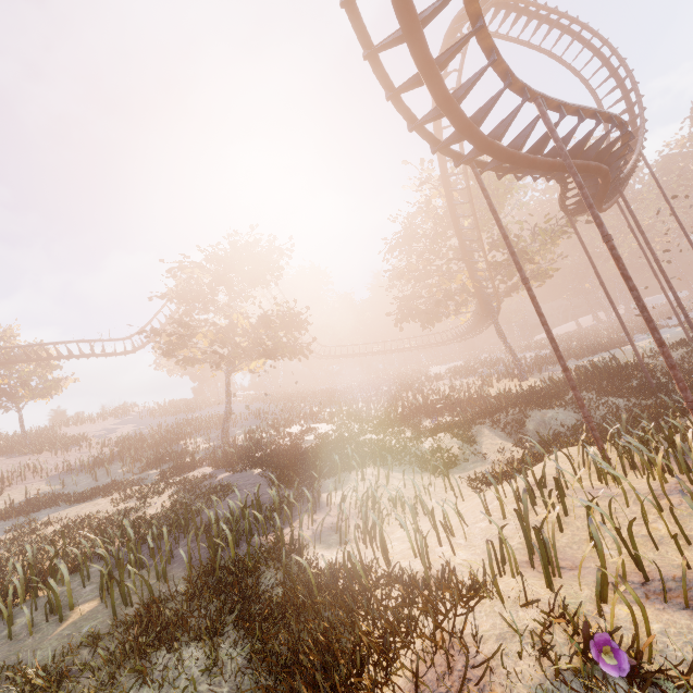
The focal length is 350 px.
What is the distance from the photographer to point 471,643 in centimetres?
427

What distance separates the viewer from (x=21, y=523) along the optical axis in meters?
16.6

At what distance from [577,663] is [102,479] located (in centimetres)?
2722

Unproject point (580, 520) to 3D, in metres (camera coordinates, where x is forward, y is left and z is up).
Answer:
(6.81, -4.59, -3.42)

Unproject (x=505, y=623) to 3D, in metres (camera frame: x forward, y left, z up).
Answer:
(4.38, -2.01, -3.50)

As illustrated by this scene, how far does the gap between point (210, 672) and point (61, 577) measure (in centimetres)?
705

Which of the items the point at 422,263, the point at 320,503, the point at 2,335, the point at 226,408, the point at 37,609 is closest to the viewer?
the point at 37,609

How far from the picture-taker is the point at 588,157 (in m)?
11.0

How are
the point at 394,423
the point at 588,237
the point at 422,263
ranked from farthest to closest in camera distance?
the point at 588,237 → the point at 422,263 → the point at 394,423

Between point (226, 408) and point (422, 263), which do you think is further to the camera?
point (422, 263)

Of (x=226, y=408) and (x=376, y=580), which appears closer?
(x=376, y=580)

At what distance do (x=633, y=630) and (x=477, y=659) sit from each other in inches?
75.2

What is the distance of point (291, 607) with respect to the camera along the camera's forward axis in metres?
6.48

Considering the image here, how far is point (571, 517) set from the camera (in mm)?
6975

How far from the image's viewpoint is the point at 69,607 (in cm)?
822

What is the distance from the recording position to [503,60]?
772 cm

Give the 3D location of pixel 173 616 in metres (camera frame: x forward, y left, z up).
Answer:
(6.71, 3.33, -5.21)

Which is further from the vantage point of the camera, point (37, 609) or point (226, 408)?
point (226, 408)

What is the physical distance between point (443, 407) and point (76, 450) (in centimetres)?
3264

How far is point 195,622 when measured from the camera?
590cm

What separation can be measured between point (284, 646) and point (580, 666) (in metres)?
4.60

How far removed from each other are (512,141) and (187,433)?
31170 mm

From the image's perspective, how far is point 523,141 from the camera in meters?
9.17
